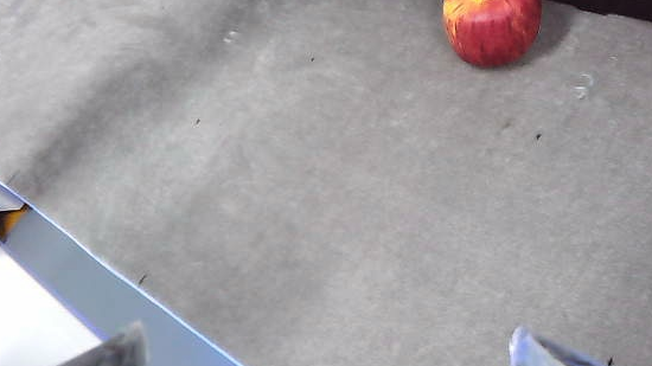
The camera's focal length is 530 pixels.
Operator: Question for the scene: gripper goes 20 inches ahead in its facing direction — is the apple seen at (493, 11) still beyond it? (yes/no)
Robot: no
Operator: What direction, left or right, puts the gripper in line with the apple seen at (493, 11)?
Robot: right
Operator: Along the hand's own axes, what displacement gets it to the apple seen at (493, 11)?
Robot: right by 4.4 inches / up by 3.4 inches / forward by 11.2 inches
